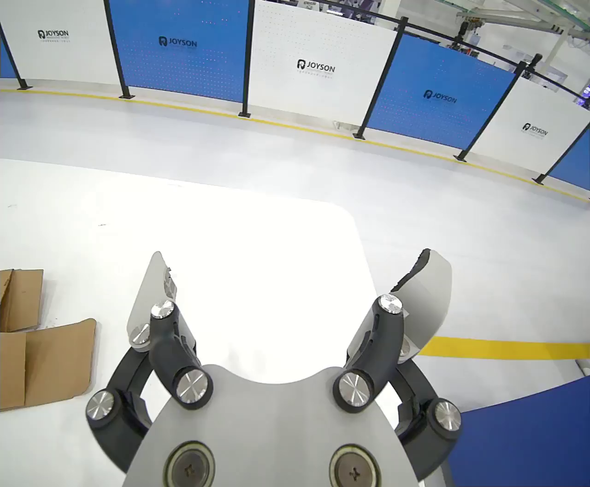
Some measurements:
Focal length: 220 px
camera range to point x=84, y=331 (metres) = 0.247
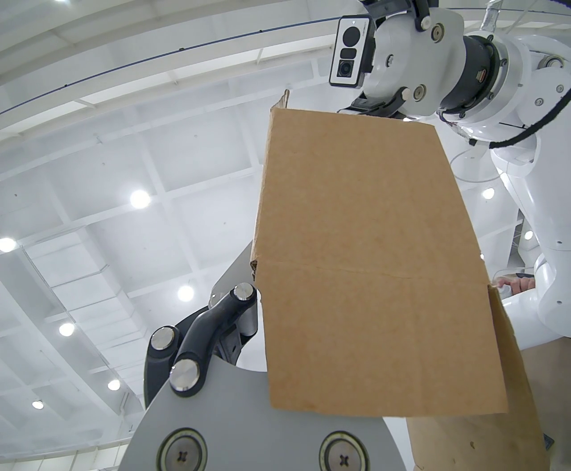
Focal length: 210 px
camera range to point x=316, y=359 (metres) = 0.060
